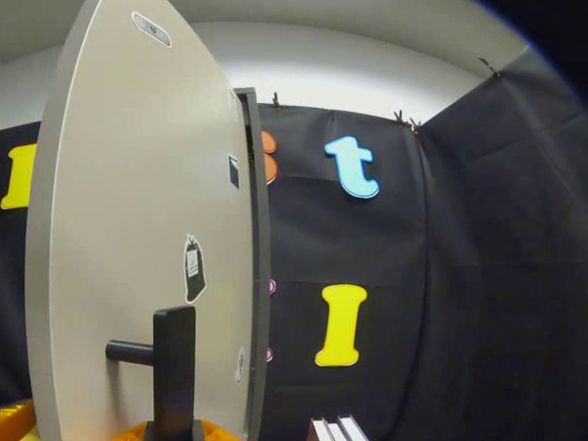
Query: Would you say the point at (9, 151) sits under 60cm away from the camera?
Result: no
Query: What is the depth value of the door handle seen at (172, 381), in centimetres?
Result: Estimated at 10.1cm.
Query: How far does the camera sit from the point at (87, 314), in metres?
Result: Somewhere near 0.099m.
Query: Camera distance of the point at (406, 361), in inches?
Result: 37.4in, roughly.
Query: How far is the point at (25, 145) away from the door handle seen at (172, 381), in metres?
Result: Roughly 1.209m.
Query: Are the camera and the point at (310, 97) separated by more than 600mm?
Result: yes
